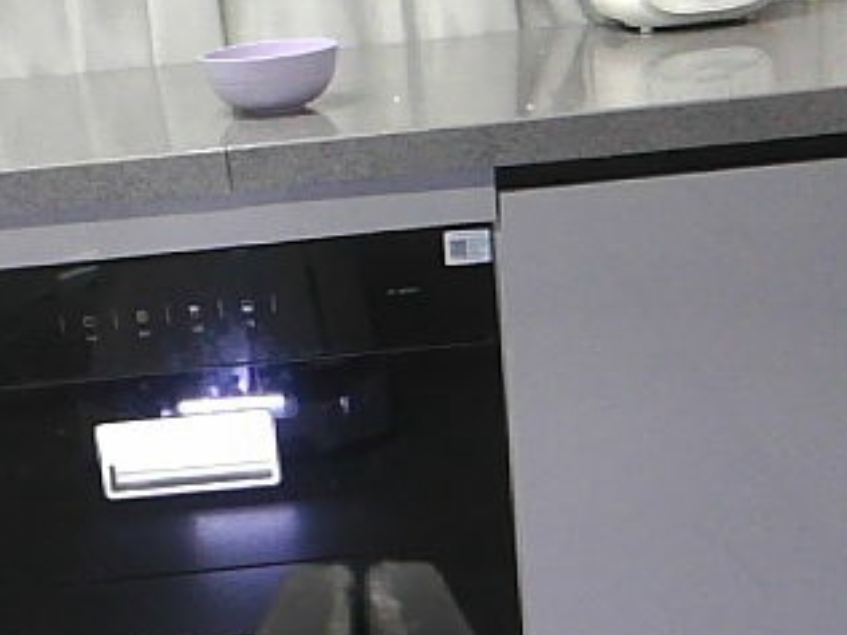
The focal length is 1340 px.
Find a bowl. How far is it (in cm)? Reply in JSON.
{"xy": [277, 76], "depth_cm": 121.4}
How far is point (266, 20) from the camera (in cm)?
173.5
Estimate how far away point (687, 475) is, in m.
1.233
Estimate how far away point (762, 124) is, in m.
1.113
